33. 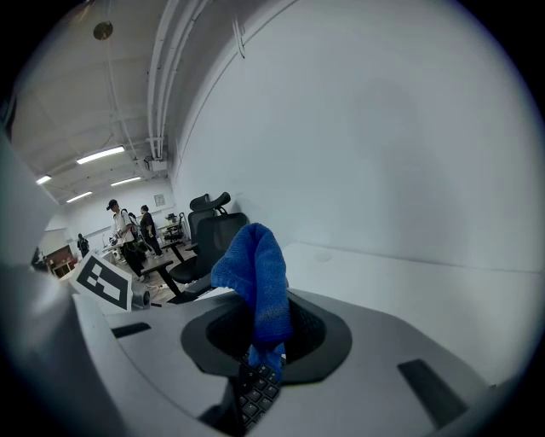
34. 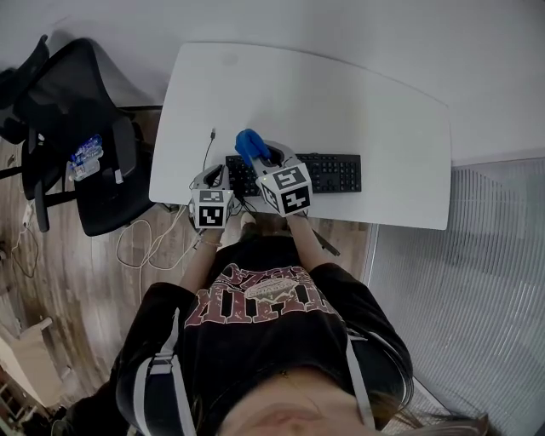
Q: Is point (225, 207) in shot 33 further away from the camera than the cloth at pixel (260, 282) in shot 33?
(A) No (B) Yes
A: B
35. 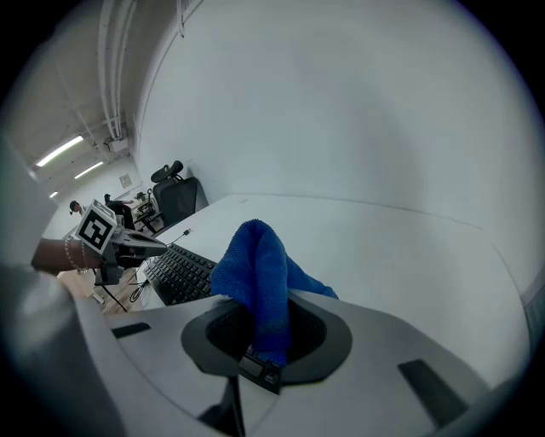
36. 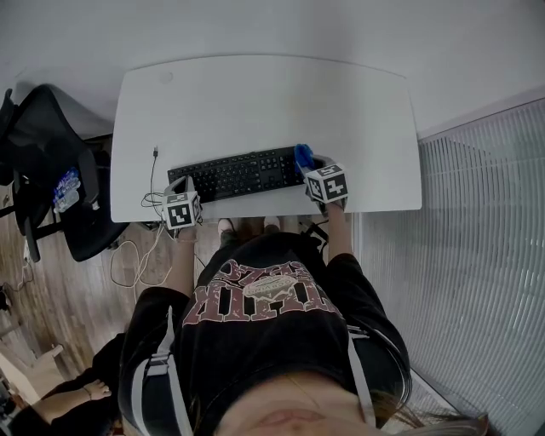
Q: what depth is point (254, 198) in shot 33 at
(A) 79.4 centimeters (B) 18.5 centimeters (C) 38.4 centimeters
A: A
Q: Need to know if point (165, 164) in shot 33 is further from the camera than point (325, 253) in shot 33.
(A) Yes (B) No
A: A
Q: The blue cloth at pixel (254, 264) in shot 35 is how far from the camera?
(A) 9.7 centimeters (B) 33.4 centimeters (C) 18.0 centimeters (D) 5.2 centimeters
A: A
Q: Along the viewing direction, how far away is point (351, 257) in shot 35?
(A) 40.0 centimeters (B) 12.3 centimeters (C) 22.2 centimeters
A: C
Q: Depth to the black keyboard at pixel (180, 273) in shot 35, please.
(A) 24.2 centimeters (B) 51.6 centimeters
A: A
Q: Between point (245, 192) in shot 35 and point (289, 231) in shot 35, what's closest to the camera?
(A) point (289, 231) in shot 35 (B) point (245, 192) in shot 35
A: A
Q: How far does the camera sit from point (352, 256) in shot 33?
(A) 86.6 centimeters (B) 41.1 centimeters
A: B
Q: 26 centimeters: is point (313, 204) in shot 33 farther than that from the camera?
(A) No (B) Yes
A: B
